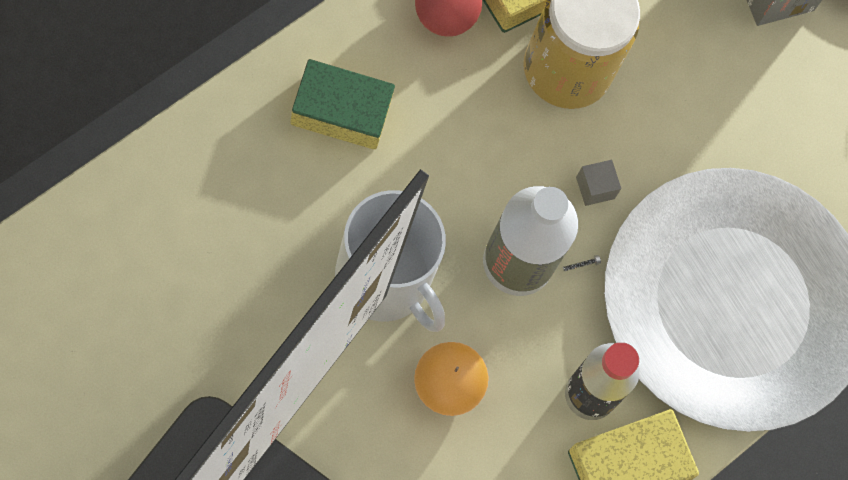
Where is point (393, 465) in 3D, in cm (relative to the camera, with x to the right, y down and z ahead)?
(-2.7, 20.2, 165.9)

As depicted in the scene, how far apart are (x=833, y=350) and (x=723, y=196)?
177 mm

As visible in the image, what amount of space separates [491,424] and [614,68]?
347mm

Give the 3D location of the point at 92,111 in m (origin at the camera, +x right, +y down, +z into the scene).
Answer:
(-0.459, -0.178, 2.565)

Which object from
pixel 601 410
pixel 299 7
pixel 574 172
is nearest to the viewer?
pixel 601 410

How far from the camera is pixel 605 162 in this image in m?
1.741

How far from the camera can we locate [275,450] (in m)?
1.640

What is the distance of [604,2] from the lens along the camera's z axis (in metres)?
1.672

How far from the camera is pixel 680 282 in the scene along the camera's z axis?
174.0cm

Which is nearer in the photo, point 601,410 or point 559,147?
point 601,410

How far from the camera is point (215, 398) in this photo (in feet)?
5.408

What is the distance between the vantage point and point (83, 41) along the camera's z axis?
234.2cm

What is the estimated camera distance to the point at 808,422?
258.6 centimetres

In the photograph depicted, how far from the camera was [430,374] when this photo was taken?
5.354ft

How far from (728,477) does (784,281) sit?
0.848 m

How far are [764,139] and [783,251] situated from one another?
0.380 feet
